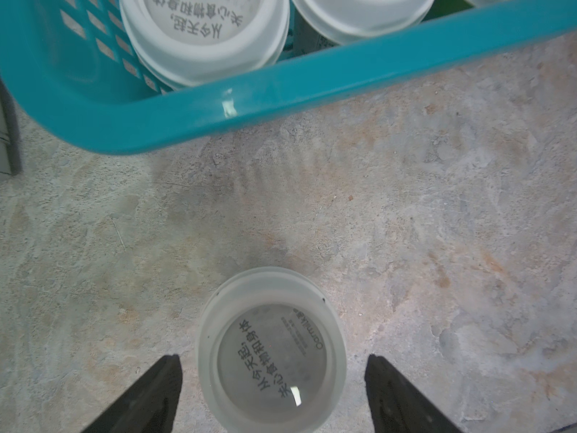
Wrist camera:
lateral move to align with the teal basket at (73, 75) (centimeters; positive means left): +6.9
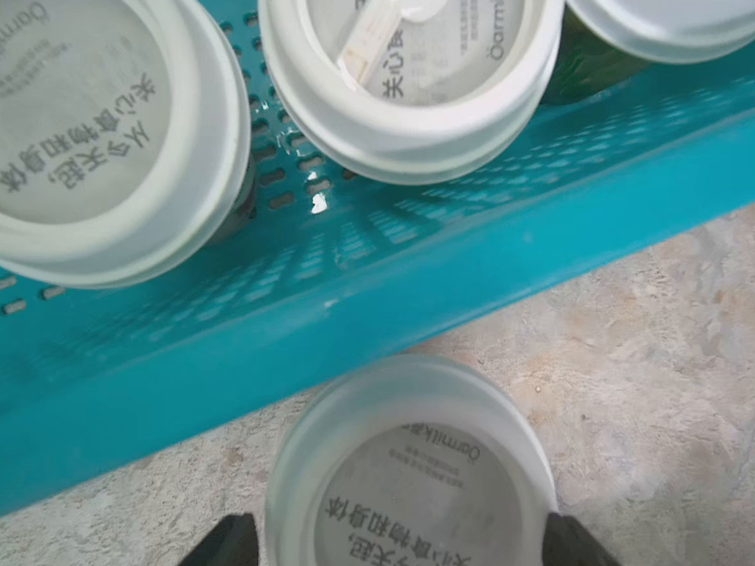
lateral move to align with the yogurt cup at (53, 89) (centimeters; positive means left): +7.3
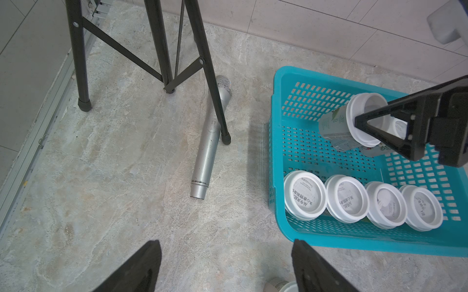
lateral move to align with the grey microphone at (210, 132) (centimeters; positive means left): +3.2
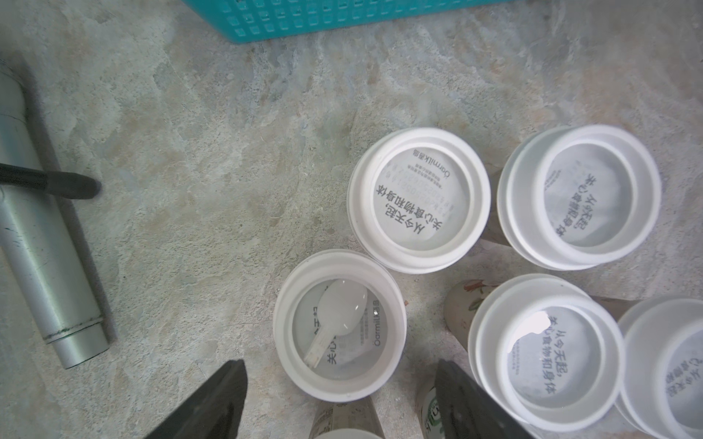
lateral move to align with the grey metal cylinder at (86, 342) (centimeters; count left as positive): +18.3
